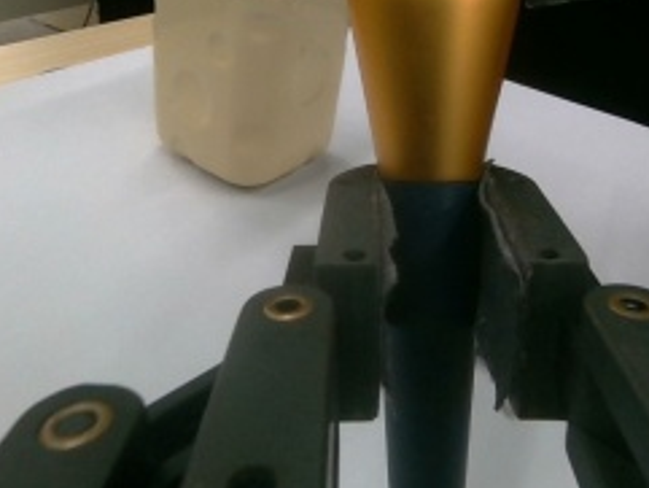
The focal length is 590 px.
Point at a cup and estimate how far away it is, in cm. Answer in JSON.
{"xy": [251, 1], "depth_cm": 25.4}
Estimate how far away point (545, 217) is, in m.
0.074
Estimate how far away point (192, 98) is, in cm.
29.1
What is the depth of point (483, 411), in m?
0.220
